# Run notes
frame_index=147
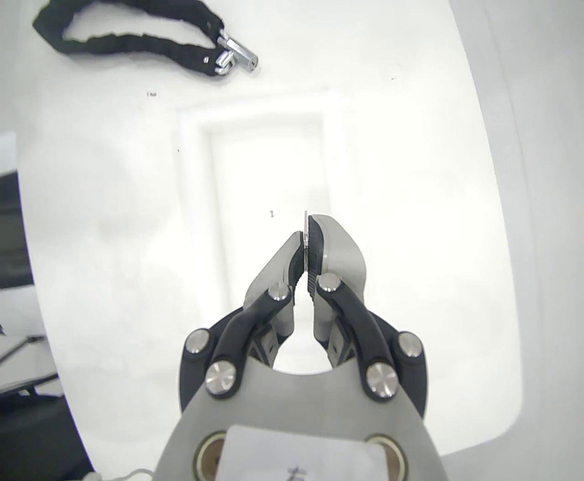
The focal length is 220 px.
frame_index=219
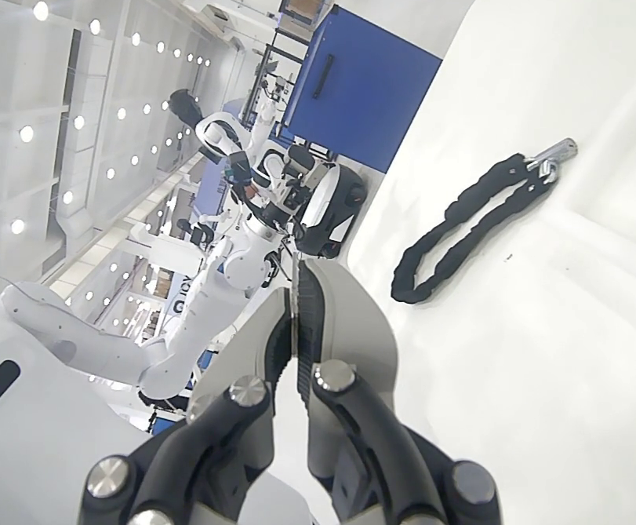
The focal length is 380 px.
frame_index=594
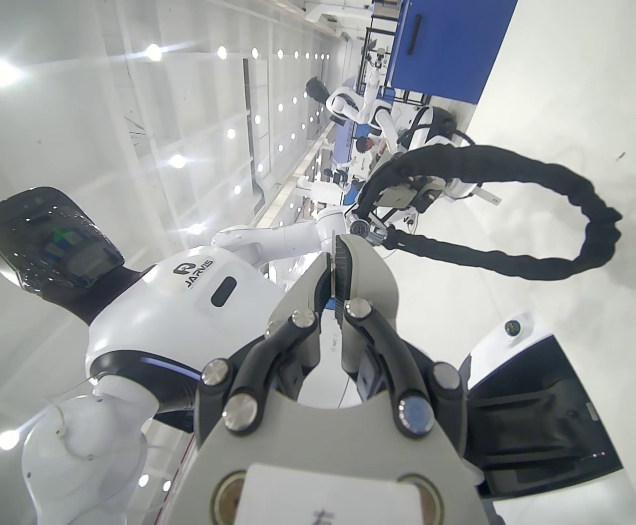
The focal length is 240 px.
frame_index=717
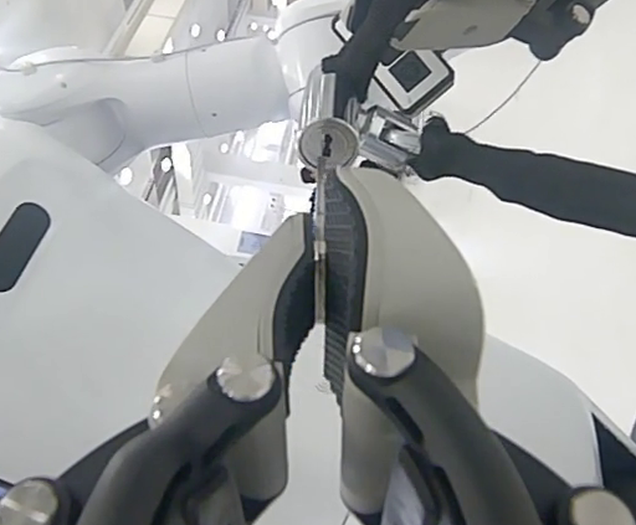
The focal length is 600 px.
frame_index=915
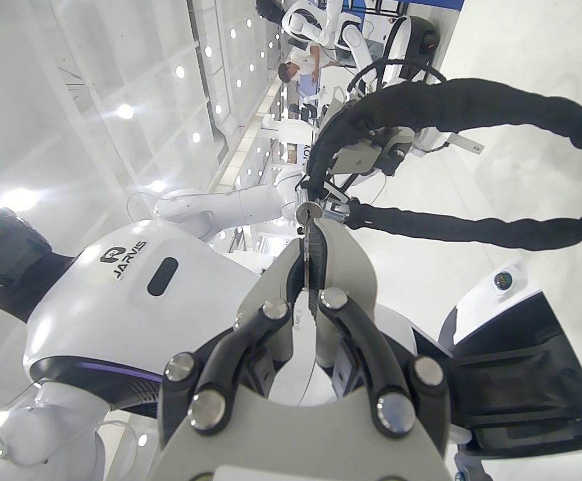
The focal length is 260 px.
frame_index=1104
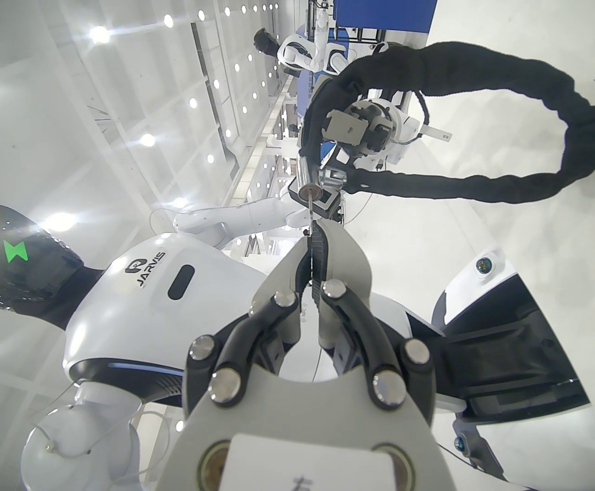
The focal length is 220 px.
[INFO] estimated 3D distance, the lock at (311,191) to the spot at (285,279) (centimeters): 9
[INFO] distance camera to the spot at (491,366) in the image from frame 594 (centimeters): 70
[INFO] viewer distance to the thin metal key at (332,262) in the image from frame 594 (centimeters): 12
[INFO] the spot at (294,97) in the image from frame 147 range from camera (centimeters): 24
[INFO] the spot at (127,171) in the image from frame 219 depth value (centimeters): 652
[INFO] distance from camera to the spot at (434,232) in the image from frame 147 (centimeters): 23
